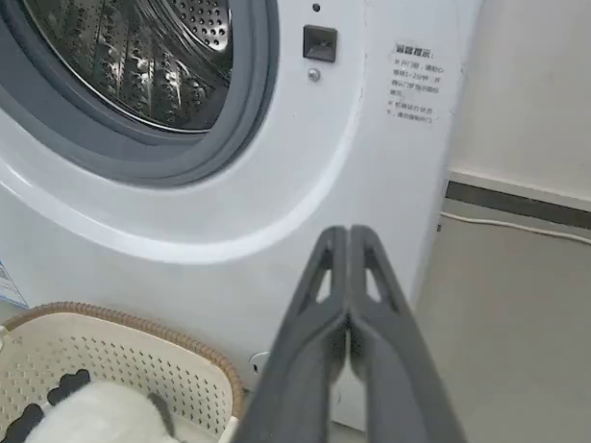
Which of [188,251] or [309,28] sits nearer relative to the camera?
[309,28]

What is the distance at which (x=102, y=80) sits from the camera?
55.3cm

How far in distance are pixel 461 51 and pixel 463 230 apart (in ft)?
2.19

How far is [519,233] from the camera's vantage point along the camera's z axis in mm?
857

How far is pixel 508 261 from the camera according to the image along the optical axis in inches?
31.76

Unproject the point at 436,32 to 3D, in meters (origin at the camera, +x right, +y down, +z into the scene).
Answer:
(0.078, -0.106, 0.254)

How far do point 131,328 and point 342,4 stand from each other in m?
0.43

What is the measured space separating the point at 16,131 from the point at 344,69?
1.207 feet

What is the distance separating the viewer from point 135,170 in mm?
458

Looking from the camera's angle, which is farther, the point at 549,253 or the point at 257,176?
the point at 549,253

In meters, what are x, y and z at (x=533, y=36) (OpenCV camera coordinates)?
(0.375, -0.292, 0.704)

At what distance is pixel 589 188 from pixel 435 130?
68.7cm

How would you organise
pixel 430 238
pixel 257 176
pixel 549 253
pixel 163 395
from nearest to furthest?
pixel 430 238, pixel 257 176, pixel 163 395, pixel 549 253

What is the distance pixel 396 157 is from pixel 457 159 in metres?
0.63

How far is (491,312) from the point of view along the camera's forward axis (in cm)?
73.0

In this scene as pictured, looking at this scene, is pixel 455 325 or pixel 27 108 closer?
pixel 27 108

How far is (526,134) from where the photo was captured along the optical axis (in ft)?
2.63

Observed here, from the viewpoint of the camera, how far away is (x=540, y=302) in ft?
2.43

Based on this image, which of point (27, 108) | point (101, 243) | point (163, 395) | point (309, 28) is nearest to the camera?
point (309, 28)

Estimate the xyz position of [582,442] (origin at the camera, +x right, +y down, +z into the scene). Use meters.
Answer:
(0.368, 0.285, 0.572)

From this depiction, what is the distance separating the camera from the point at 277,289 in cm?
45.0

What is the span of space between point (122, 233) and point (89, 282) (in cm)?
10.7

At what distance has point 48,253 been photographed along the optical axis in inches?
22.91
